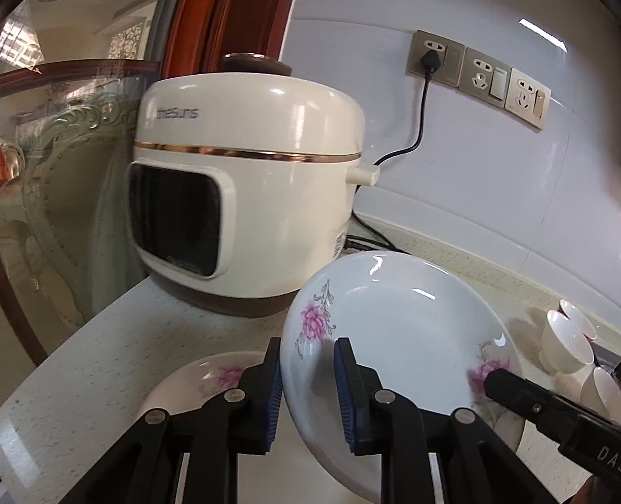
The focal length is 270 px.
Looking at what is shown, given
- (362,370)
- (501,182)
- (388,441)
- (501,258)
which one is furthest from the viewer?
(501,258)

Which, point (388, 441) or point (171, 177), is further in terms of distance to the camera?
point (171, 177)

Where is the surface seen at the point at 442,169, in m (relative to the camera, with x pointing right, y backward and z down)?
(0.218, -0.395, -0.142)

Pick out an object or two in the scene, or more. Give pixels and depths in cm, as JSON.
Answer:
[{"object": "cream rice cooker", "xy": [249, 193], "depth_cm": 17.6}]

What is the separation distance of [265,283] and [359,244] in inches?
8.02

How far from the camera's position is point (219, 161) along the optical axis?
0.164 metres

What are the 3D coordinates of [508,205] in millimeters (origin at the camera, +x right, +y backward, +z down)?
(346, -371, -91)

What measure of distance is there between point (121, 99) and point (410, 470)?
65.2 centimetres

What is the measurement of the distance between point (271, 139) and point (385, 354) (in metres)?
0.150

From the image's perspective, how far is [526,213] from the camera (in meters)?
0.363

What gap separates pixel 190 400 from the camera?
0.484 feet

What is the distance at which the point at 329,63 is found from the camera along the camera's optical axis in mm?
381

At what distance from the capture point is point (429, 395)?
0.405ft

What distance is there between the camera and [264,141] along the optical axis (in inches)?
6.45

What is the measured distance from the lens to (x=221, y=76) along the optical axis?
14.6 cm

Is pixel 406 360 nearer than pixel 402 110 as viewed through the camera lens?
Yes

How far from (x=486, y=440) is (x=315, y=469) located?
0.135m

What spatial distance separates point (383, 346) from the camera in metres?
0.140
